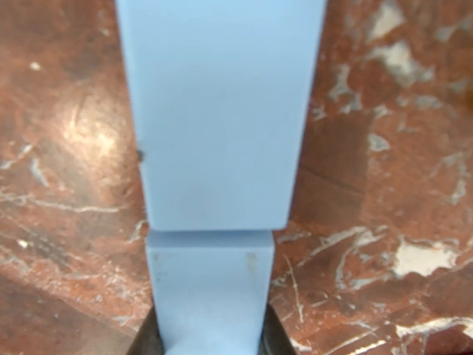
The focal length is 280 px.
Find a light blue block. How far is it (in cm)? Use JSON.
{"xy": [209, 269], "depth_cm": 6.4}
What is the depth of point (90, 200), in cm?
7.2
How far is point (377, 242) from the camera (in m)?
0.082
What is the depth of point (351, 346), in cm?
11.1
